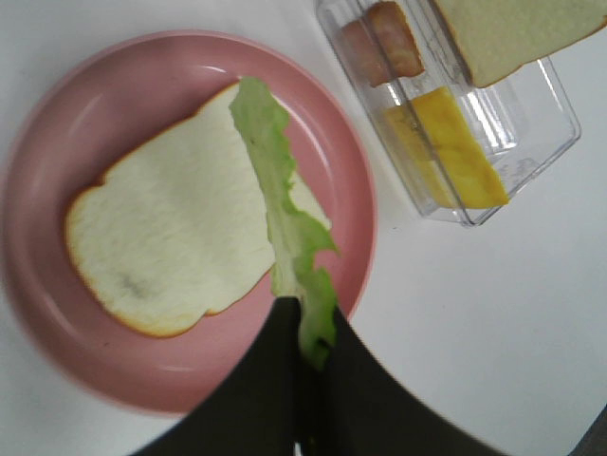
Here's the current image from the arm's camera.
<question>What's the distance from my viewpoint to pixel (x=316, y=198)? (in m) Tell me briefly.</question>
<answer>Close to 0.306 metres.</answer>
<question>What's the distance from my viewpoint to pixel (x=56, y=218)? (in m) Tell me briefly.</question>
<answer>Close to 0.243 metres.</answer>
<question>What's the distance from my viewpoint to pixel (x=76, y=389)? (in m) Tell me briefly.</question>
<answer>Close to 0.255 metres.</answer>
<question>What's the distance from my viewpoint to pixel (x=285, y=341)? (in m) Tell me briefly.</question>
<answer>Close to 0.093 metres.</answer>
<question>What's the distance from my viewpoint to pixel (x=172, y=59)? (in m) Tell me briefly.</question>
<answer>Close to 0.267 metres.</answer>
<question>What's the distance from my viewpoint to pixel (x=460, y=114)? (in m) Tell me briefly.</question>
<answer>Close to 0.267 metres.</answer>
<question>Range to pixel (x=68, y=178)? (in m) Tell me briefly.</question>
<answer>It's about 0.252 metres away.</answer>
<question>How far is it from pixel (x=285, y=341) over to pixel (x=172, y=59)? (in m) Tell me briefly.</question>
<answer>About 0.218 metres.</answer>
